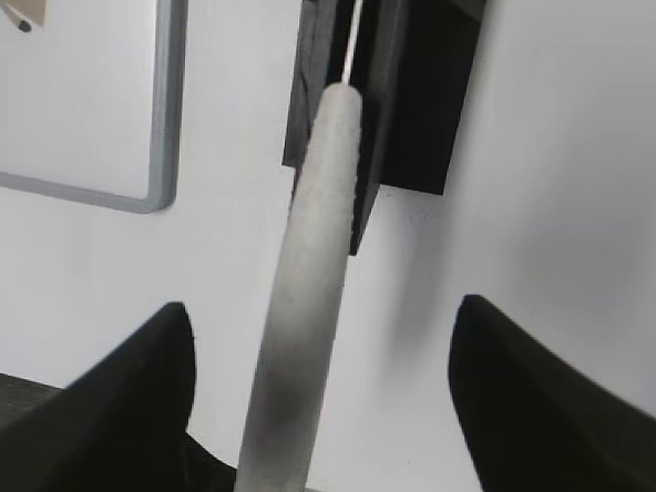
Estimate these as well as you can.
Assess if pixel [625, 442] is at a larger distance from the camera than pixel [554, 297]. (Y/N)

N

I need to know: is the black stand located at [414, 95] nearer the camera than the handle located at [305, 296] is? (Y/N)

N

Pick the farther one: pixel [145, 417] or pixel [91, 70].

Looks like pixel [91, 70].

What's the difference between how far pixel [603, 373] is and how far pixel [429, 19] is from the camera? In mm, please. Roughly is fine.

45 mm more distance.

Need depth of pixel [259, 155] from the camera. In mm, please. Roughly is fine.

The camera is 269 mm from pixel [259, 155].

